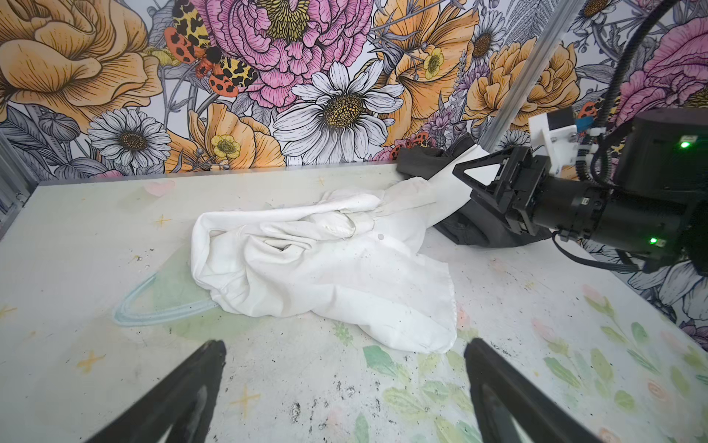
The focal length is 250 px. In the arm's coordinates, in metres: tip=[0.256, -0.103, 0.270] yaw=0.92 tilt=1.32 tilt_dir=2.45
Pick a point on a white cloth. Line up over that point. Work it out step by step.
White cloth: pixel (330, 259)
Where the gripper would land: below the picture
Error right in the picture ≈ 0.015 m
Error up in the picture ≈ 0.224 m
Picture right, in the arm's axes = (cos(yaw), sin(yaw)) = (cos(0.92), sin(0.92)) = (0.606, 0.796)
Picture up, in the arm's axes = (-sin(yaw), cos(yaw)) = (-0.796, 0.606)
Move = error right * picture right + error up * picture up = 0.015 * (0.606, 0.796) + 0.224 * (-0.796, 0.606) = (-0.169, 0.148) m
Target = tip + move = (0.256, -0.103) + (-0.169, 0.148) = (0.087, 0.045) m
Distance to move = sqrt((-0.169)^2 + 0.148^2) = 0.225 m
Already lined up (within 0.02 m)? 0.225 >= 0.02, so no
